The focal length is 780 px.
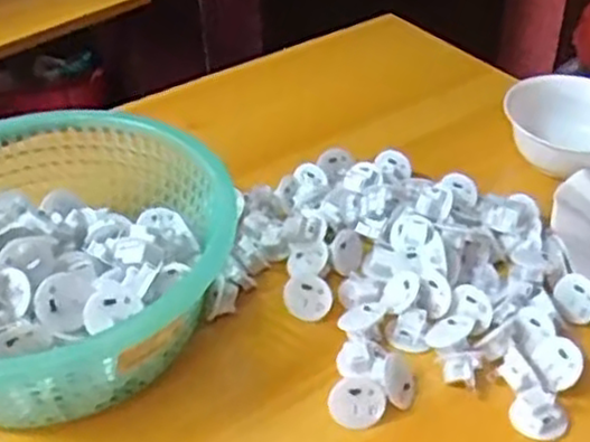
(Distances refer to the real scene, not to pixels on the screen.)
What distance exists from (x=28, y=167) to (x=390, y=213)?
0.269 m

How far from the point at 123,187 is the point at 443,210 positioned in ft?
0.792

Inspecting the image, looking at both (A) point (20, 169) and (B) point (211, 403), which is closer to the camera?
(B) point (211, 403)

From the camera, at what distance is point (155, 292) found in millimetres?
481

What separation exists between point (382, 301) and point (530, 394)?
11.3cm

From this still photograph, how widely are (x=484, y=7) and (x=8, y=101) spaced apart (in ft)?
3.027

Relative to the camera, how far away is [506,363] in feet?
1.572

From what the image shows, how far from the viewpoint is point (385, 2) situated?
1.606 meters

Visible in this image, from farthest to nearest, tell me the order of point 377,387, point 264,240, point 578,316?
point 264,240
point 578,316
point 377,387

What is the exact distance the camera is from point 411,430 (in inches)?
18.21

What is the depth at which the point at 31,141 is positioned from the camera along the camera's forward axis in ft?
1.890

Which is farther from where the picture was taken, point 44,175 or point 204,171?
point 44,175

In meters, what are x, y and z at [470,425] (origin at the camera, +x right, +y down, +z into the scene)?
(0.105, 0.122, 0.468)

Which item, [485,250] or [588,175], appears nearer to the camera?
[485,250]

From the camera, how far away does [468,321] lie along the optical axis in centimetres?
50.8

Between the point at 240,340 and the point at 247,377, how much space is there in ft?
0.092

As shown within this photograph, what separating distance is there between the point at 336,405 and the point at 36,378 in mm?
168

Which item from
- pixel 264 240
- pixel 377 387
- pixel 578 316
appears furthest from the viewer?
pixel 264 240

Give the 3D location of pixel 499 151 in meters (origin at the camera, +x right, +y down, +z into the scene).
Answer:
(0.187, -0.063, 0.704)

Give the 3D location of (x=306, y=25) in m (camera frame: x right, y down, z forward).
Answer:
(0.023, -0.409, 1.618)

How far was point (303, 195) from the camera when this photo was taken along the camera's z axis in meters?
0.606

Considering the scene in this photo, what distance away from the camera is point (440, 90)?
753mm

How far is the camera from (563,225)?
57.7cm
